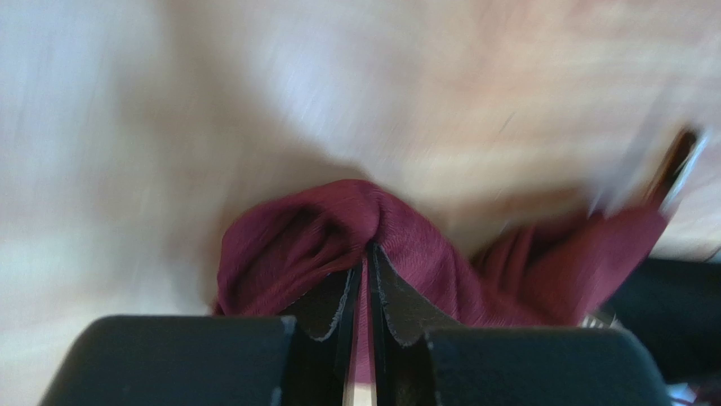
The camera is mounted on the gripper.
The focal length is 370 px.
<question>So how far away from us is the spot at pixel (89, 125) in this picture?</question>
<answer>9.4 cm</answer>
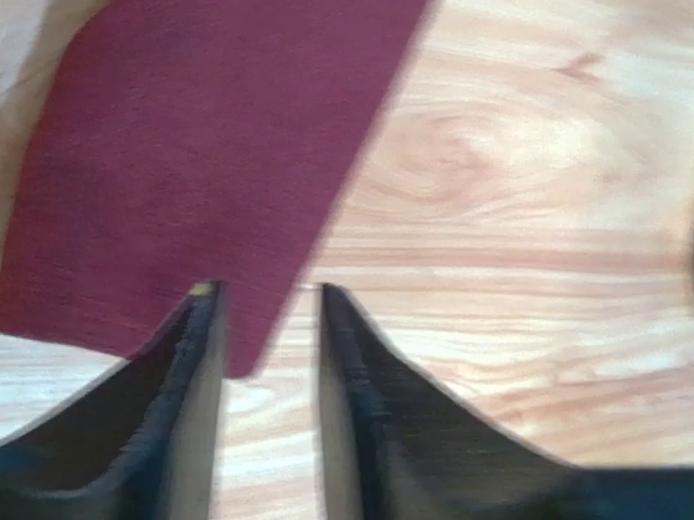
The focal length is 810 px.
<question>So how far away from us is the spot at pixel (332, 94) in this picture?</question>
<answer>21.2 cm</answer>
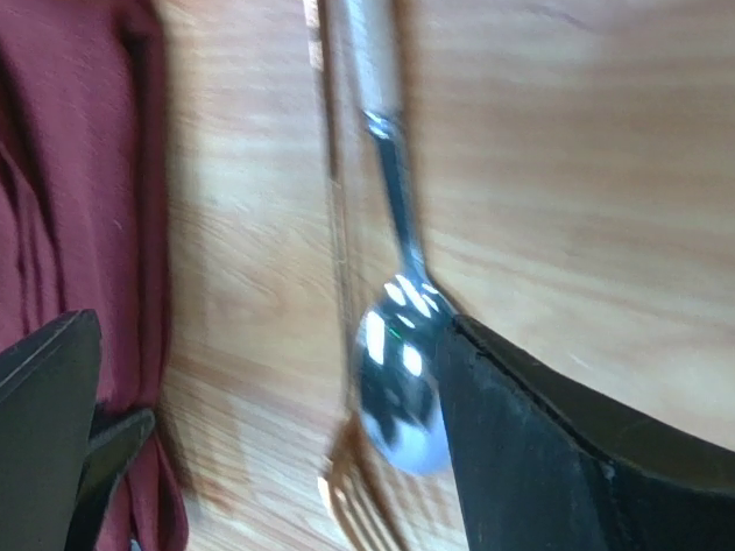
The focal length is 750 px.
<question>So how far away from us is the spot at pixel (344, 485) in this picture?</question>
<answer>23.3 cm</answer>
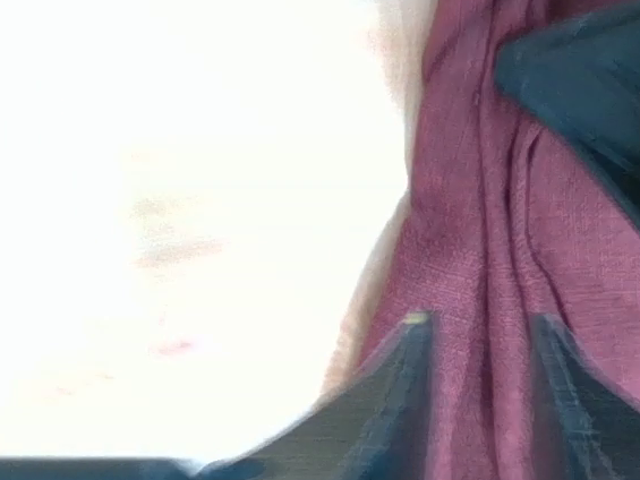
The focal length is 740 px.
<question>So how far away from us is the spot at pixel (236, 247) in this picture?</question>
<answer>19.5 cm</answer>
